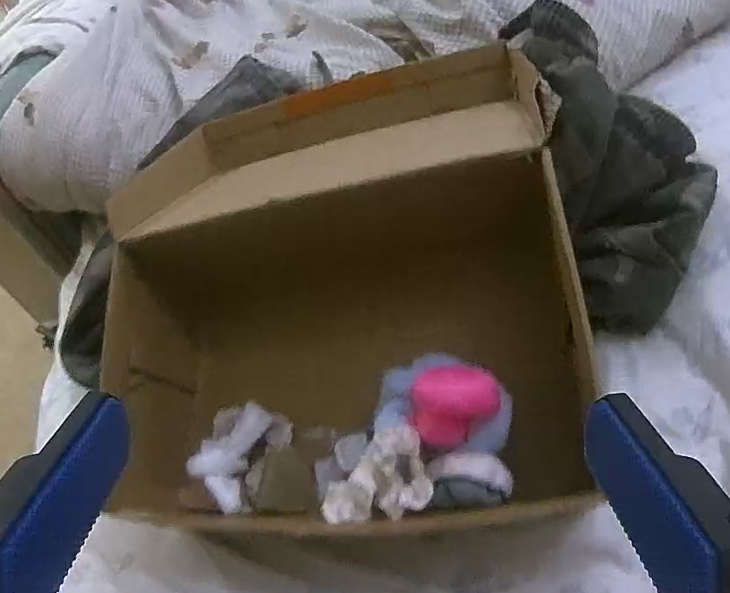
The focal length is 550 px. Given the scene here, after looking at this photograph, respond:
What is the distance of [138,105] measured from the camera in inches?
22.82

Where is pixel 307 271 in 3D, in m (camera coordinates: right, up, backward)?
(-0.043, 0.018, -0.407)

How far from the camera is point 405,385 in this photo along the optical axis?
32.3 cm

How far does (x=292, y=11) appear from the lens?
0.697 m

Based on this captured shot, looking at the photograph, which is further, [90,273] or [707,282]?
[90,273]

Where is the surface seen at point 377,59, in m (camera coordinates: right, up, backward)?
(0.014, 0.251, -0.548)

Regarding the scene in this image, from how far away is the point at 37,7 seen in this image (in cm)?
83.8

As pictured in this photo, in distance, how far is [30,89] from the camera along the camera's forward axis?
1.825ft

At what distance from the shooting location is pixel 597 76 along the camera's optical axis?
1.096 feet

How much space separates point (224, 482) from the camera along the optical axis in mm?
334

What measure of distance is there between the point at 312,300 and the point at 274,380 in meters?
0.066

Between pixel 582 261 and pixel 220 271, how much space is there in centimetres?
25.7

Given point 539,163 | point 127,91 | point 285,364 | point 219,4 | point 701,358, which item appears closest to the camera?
point 539,163

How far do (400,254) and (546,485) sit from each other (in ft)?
0.605

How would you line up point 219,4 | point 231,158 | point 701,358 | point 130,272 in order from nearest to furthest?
point 701,358
point 130,272
point 231,158
point 219,4

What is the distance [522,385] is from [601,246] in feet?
0.342

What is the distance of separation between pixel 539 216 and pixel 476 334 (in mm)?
88

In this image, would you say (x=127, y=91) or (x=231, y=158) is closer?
(x=231, y=158)

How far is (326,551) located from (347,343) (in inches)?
5.70

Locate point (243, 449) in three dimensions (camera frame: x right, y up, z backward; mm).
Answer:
(-81, -104, -356)

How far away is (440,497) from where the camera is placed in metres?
0.282

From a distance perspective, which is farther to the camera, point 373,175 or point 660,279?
point 660,279

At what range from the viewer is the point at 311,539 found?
325 mm
